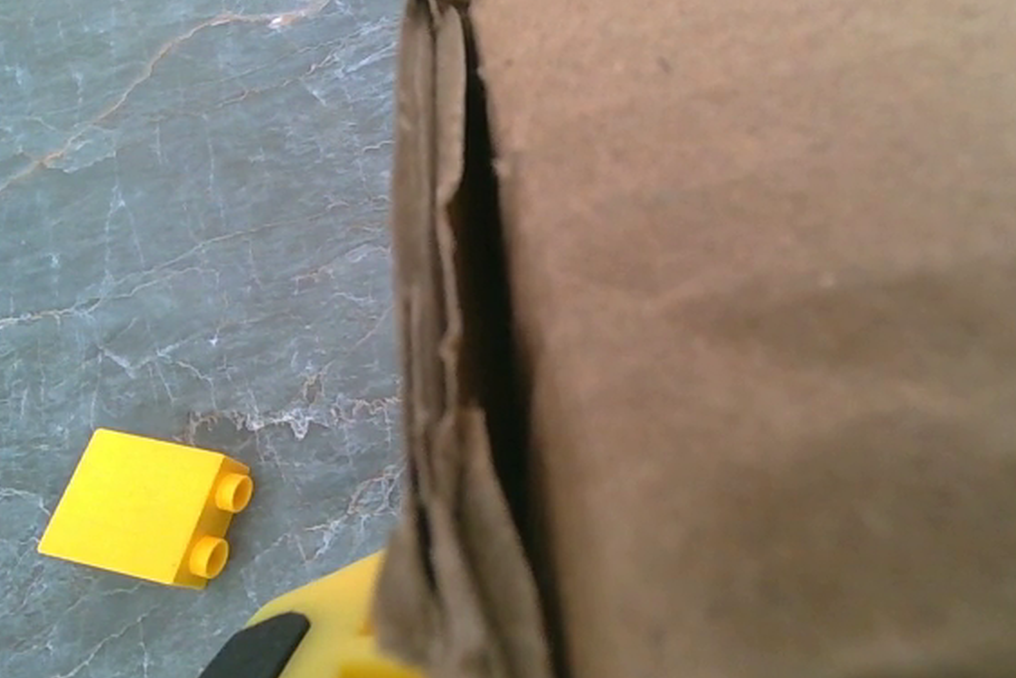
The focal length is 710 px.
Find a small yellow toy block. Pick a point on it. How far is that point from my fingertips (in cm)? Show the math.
Where the fingertips would meet: pixel (551, 539), depth ≈ 9.4 cm
Small yellow toy block: pixel (145, 508), depth ≈ 17.5 cm
Ahead = object depth - fingertip depth = 17.5 - 9.4 = 8.1 cm
Right of the fingertips ≈ -10.0 cm
Down from the fingertips ≈ 2.3 cm
Straight-line distance = sqrt(ahead^2 + right^2 + down^2) = sqrt(8.1^2 + (-10.0)^2 + 2.3^2) = 13.1 cm
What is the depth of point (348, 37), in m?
0.27
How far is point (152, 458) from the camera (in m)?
0.18
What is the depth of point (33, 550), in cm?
18.8
